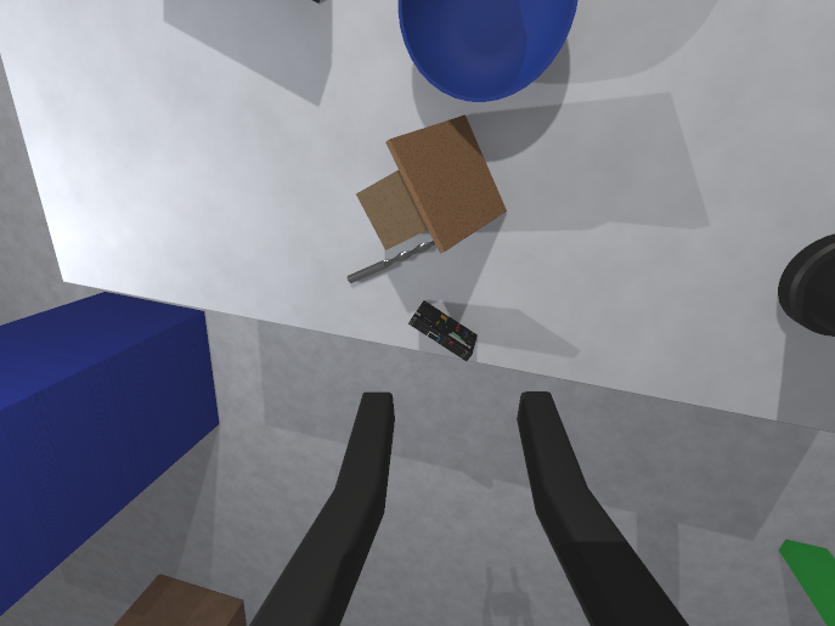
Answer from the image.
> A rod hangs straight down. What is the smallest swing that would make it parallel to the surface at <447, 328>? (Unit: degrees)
0°.
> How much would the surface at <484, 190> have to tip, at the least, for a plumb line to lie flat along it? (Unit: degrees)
30°.
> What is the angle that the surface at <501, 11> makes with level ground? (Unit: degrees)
0°.
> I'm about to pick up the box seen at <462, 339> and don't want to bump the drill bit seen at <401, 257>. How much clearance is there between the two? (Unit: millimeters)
49mm.
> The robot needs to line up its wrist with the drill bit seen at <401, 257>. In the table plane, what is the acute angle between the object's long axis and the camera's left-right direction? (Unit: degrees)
26°.
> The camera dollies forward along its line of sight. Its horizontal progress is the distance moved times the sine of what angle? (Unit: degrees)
26°.
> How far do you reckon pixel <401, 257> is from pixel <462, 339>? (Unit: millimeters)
107mm.
